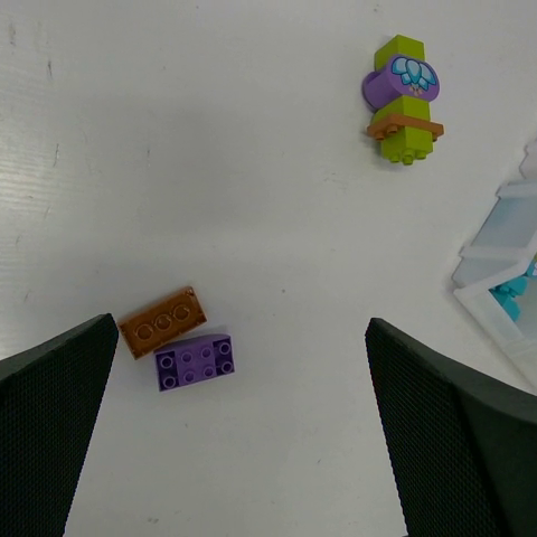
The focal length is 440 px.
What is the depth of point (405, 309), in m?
0.460
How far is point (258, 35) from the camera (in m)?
0.359
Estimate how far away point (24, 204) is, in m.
0.299
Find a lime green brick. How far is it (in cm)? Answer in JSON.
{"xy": [398, 45], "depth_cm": 38.0}
